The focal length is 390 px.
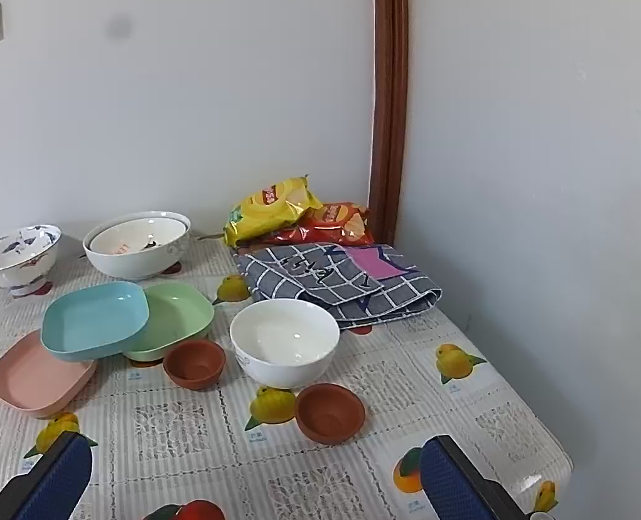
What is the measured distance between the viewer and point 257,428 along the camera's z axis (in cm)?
36.5

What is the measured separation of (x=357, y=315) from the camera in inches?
20.99

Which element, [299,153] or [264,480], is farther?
[299,153]

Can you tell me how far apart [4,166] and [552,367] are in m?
1.038

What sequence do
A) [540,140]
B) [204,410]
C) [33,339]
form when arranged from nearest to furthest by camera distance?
[204,410] < [33,339] < [540,140]

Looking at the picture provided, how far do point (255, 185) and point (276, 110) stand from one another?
0.550 ft

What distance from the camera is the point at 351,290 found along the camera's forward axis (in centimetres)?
57.0

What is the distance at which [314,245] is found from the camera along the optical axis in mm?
647

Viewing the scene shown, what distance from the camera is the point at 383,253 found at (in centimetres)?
65.4

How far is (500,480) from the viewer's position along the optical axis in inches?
12.61

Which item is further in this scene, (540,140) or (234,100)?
(234,100)

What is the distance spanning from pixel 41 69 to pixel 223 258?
52.7 centimetres

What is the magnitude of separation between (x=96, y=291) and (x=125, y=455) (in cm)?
25.1

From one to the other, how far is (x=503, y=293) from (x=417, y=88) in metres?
0.443

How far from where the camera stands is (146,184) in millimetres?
707

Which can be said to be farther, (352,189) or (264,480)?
(352,189)

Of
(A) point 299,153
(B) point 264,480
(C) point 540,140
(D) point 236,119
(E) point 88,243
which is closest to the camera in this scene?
(B) point 264,480

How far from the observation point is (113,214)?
699mm

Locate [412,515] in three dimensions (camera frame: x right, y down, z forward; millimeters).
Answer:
(94, 224, 289)

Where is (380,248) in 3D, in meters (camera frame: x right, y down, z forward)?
(0.106, -0.022, 0.677)

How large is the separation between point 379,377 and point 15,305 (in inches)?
23.68

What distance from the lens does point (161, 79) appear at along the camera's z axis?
0.637 meters

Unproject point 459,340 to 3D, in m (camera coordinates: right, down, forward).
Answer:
(0.205, 0.108, 0.528)
